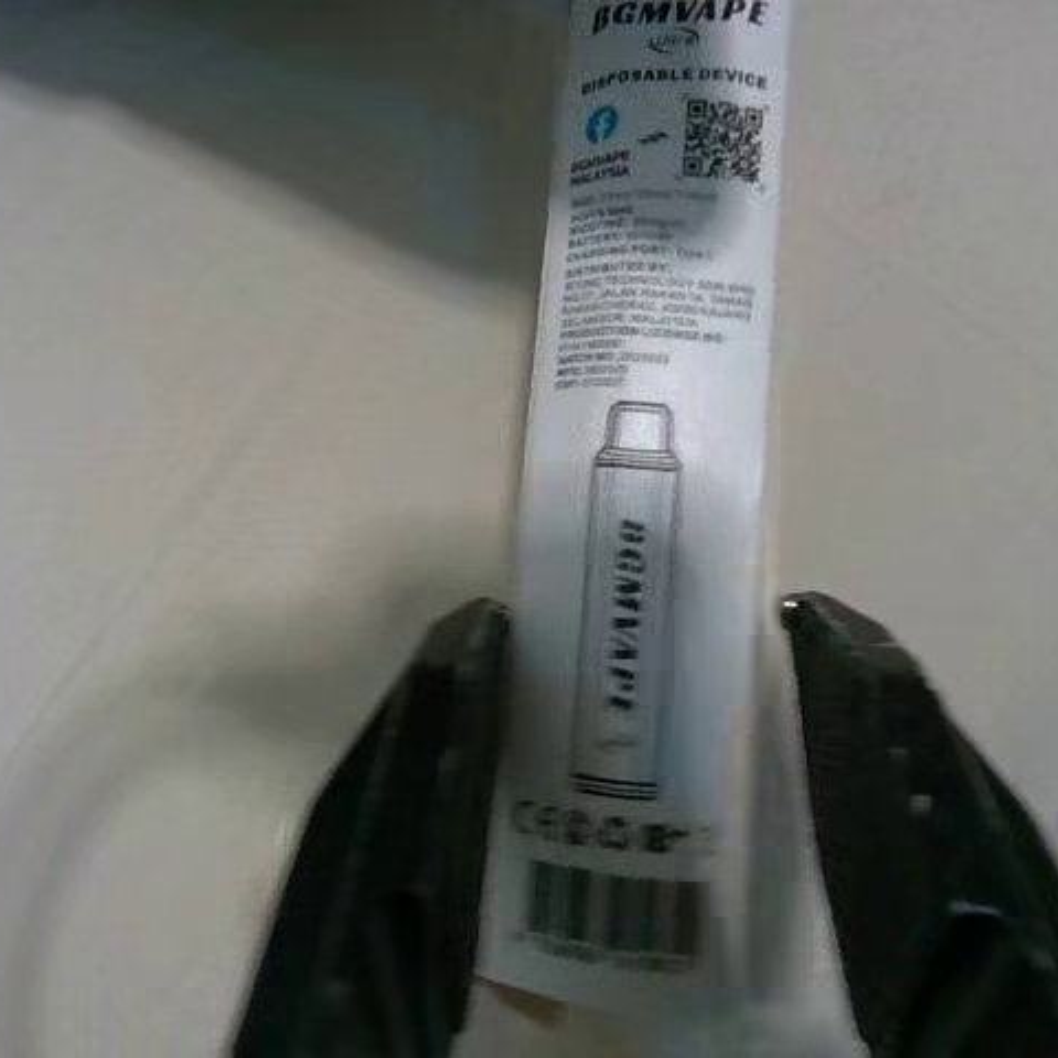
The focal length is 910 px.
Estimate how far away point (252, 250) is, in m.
0.16
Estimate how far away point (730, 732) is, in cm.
10.1
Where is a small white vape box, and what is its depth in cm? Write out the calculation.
Position in the image: (651, 505)
Endpoints: (522, 493), (761, 508)
Size in the image = sqrt((761 - 522)^2 + (508 - 493)^2) = 239 px
Real size ≈ 2.9 cm
Distance from the camera = focal length * real size / size in the image = 910 * 2.9 / 239 = 11.0 cm
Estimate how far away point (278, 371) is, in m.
0.15
